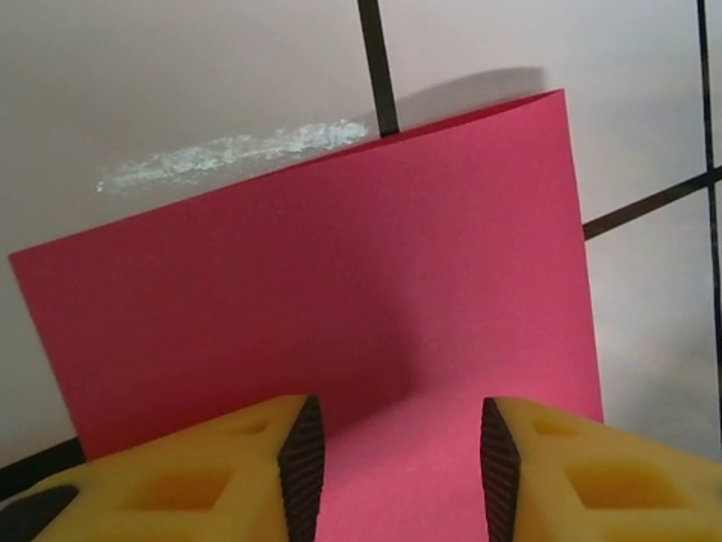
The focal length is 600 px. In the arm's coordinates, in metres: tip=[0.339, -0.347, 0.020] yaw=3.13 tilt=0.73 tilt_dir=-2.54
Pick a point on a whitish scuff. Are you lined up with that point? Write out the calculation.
Whitish scuff: at (229, 153)
Spot straight below the gripper: (381, 411)
Error right in the picture: about -0.023 m
Error up in the picture: about 0.042 m
Picture right, in the arm's axes = (cos(yaw), sin(yaw)) = (cos(3.13), sin(3.13)) = (-1.000, 0.012)
Picture up, in the arm's axes = (-sin(yaw), cos(yaw)) = (-0.012, -1.000)
Move = error right * picture right + error up * picture up = -0.023 * (-1.000, 0.012) + 0.042 * (-0.012, -1.000) = (0.022, -0.042) m
Goal = tip + move = (0.339, -0.347) + (0.022, -0.042) = (0.361, -0.389) m
Length of the move = sqrt(0.022^2 + (-0.042)^2) = 0.047 m
Lined up (within 0.02 m)? 0.047 >= 0.02, so no
